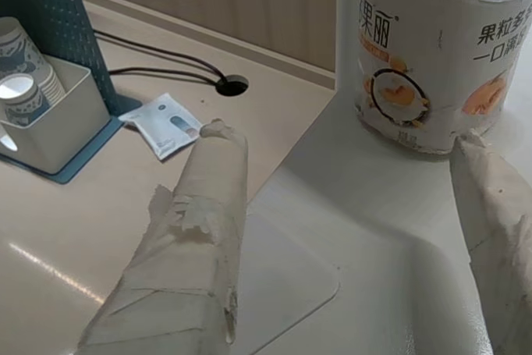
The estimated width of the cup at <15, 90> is 5 centimeters.
